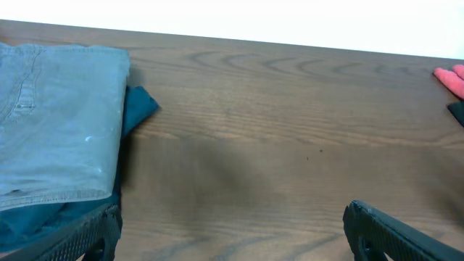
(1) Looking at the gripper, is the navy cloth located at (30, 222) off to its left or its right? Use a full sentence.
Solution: Aligning the TCP with the navy cloth located at (30, 222) requires a shift to the left.
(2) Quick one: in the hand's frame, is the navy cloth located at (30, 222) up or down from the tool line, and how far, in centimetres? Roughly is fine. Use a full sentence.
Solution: Seen from the wrist camera, the navy cloth located at (30, 222) sits off the gripper axis vertically, at 16 centimeters down.
